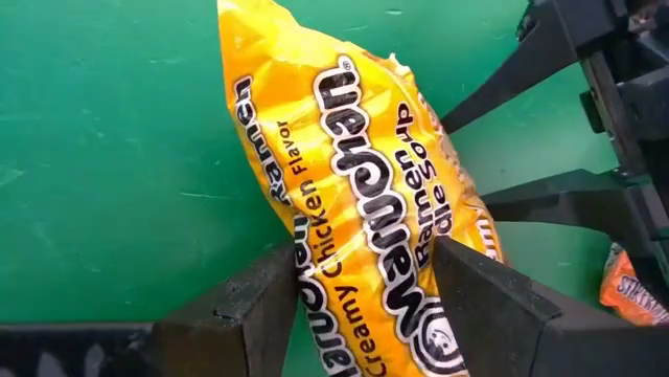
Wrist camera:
Q: Looking down the gripper's axis, how far ahead of the tips is the red Maruchan noodle packet near [625, 296], in mm? Digits only.
A: 87
Q: Determine the lateral and vertical displacement of the end effector required to align it with the red Maruchan noodle packet near [625, 296] in the tool frame. Give it in mm. Digits only. Positive means right and up.
A: 178, -84
